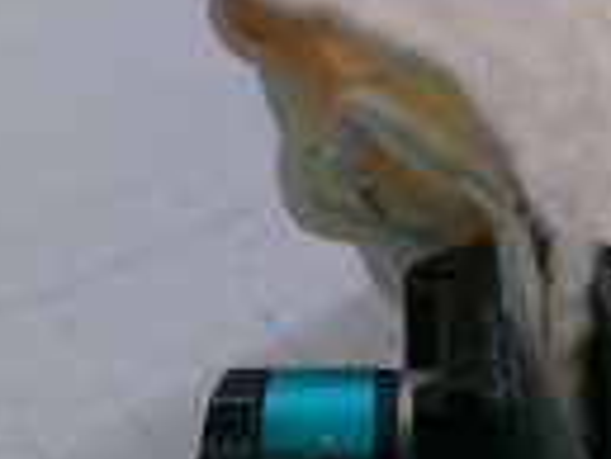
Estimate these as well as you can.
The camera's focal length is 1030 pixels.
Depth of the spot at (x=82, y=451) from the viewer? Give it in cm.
21.7 cm
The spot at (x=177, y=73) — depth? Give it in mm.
319 mm
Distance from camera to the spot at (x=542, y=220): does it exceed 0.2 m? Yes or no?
no
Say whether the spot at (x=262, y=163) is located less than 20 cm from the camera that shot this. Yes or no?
no
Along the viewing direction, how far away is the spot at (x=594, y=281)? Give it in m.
0.103 m
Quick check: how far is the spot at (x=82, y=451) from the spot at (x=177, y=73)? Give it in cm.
13.8 cm
